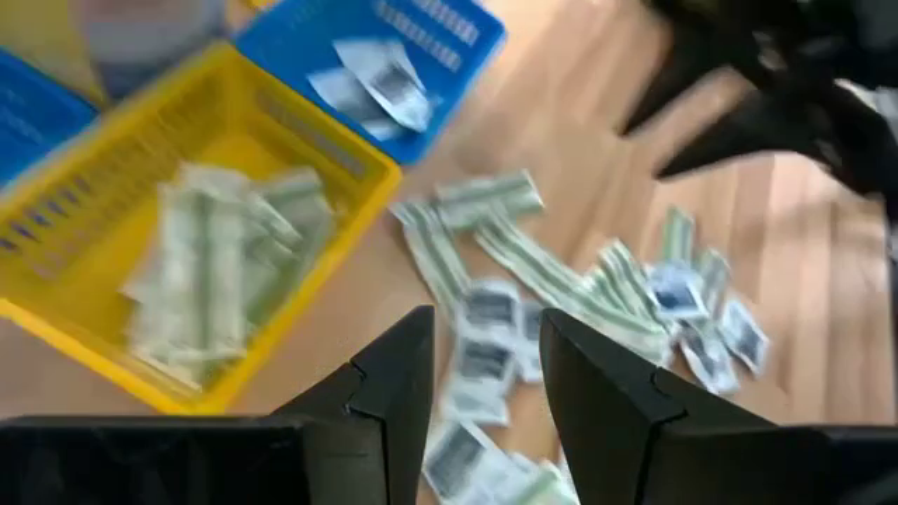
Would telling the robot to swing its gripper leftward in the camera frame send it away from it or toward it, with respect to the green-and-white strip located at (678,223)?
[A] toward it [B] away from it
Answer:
B
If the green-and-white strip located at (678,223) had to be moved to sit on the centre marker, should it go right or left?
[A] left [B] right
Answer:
A
